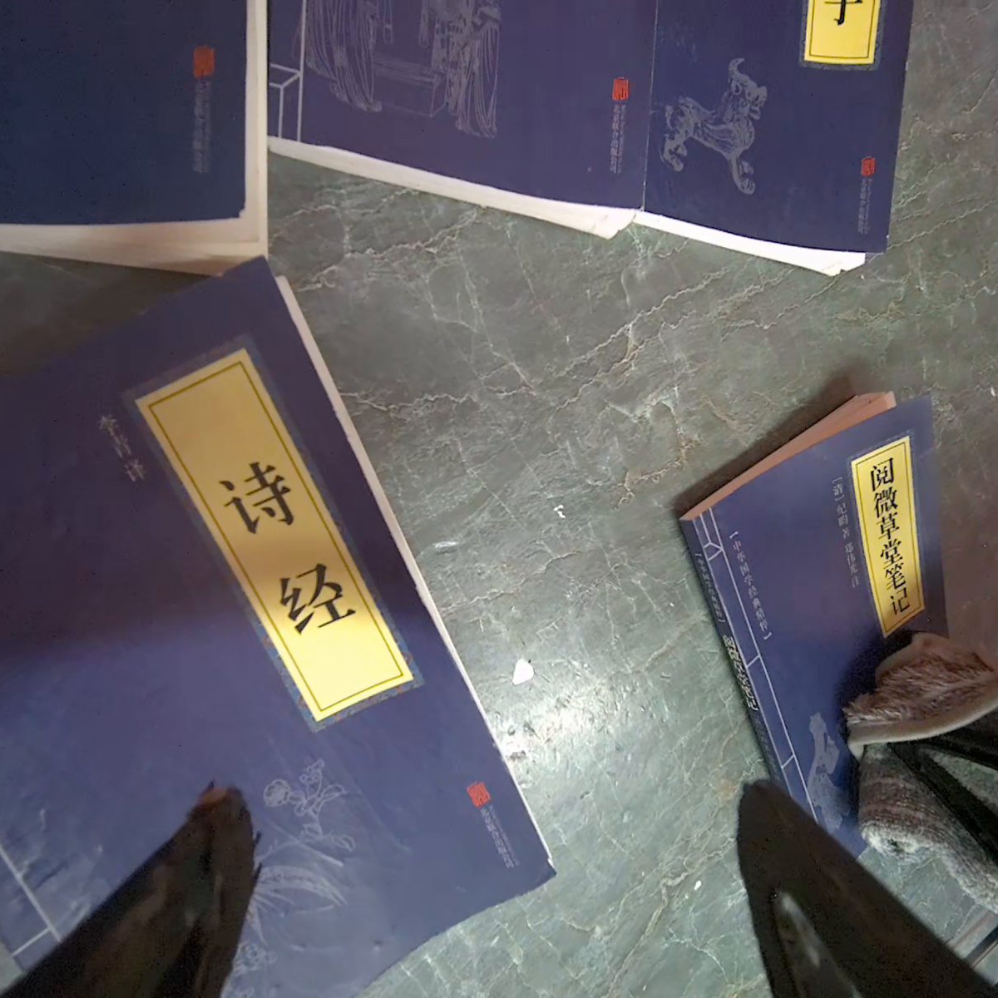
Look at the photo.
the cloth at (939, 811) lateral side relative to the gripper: right
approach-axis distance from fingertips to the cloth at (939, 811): 4.0 in
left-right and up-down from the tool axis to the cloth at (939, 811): right: 7.8 in, down: 5.6 in
